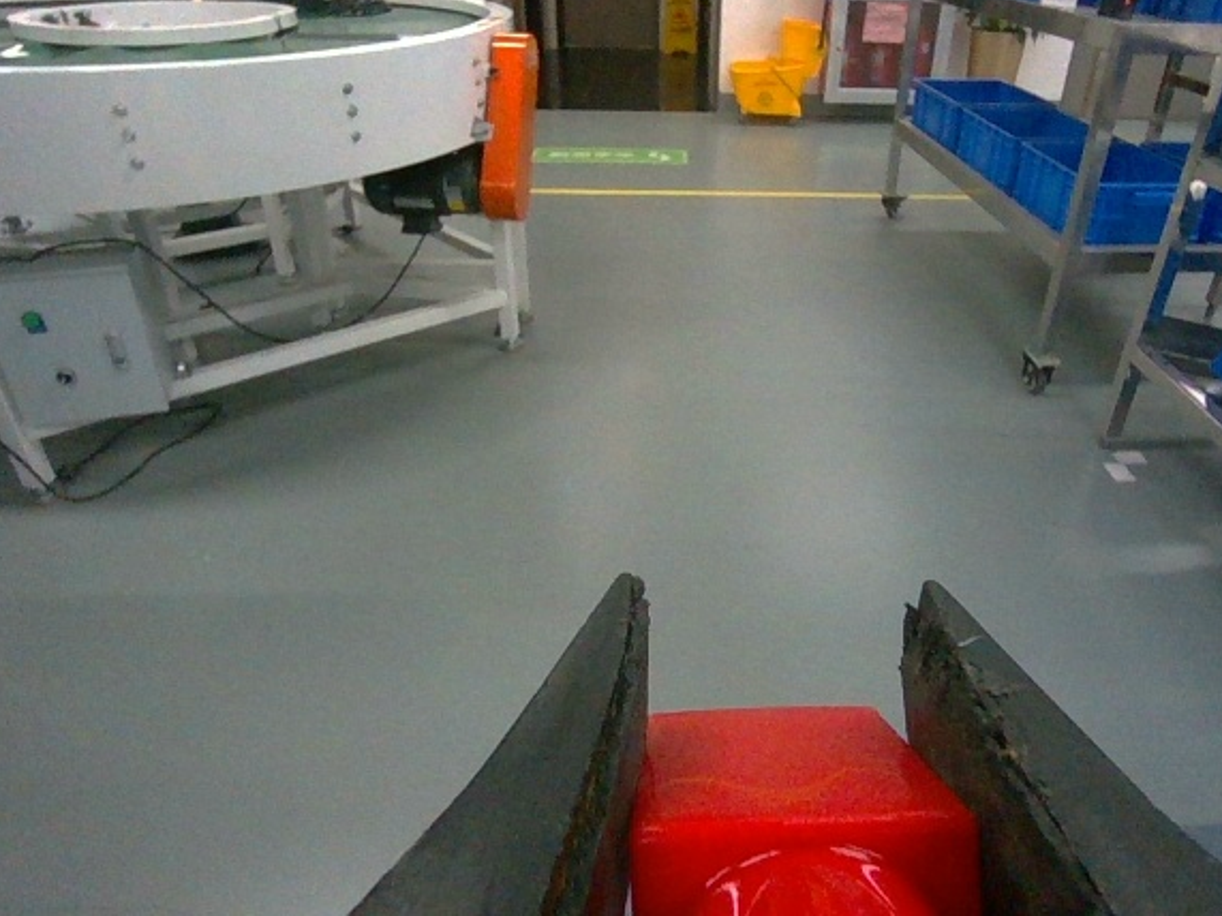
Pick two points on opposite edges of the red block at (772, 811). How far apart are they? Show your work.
Real span ≈ 3.1 cm
Opposite edges: (634, 811), (968, 811)
Apparent span = 968 - 634 = 334 px
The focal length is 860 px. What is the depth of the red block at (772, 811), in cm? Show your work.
Distance = focal length * real span / apparent span = 860 * 3.1 / 334 = 8.0 cm
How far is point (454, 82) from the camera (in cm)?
188.8
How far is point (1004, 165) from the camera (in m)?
2.509
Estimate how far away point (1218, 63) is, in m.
1.638
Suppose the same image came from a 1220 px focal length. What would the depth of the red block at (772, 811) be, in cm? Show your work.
Distance = focal length * real span / apparent span = 1220 * 3.1 / 334 = 11.3 cm
